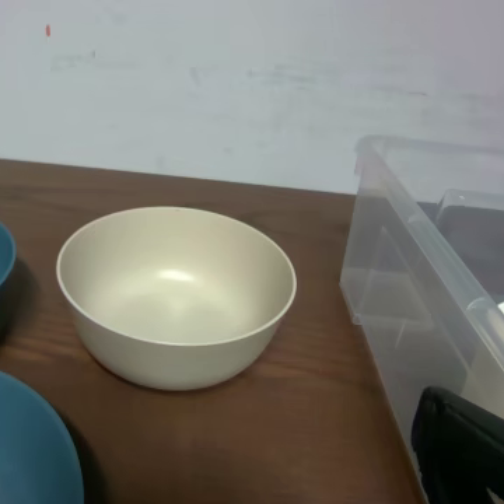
Q: Check whether the cream bowl at (177, 279) sits less than 71 centimetres away from the jaw tips. (yes/no)
A: yes
